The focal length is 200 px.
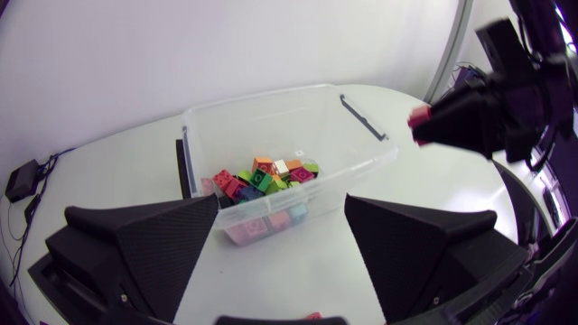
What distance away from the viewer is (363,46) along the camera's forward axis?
0.692 m

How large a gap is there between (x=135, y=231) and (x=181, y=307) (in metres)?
0.315

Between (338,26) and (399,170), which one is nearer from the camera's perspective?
(399,170)

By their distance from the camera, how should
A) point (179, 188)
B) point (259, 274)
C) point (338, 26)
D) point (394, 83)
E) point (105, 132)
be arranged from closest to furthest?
1. point (259, 274)
2. point (179, 188)
3. point (105, 132)
4. point (338, 26)
5. point (394, 83)

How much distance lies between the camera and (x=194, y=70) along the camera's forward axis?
1.646 feet

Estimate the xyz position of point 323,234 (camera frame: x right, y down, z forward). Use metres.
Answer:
(0.079, 0.158, 0.343)

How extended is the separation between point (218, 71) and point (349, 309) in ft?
2.075

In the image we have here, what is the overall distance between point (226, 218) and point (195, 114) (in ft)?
0.578

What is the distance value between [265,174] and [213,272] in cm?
19.5

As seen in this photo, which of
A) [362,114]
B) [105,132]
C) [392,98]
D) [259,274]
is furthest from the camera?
[392,98]

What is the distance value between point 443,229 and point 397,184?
465 mm

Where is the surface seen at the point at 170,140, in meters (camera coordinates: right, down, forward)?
(-0.287, -0.018, 0.479)

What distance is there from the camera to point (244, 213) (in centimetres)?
18.4

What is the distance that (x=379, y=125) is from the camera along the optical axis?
0.298 m

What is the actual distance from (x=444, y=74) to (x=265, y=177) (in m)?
0.914

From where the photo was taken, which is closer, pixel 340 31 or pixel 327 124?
pixel 327 124

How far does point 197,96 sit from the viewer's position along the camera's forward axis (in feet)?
1.832

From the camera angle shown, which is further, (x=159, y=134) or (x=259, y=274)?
(x=159, y=134)

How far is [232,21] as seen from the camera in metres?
0.450

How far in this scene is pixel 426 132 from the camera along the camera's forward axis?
0.134 m

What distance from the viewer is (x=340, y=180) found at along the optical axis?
223 mm

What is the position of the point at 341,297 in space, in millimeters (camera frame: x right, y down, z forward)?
(101, 247, 259)

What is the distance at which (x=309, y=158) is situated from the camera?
46.7 centimetres
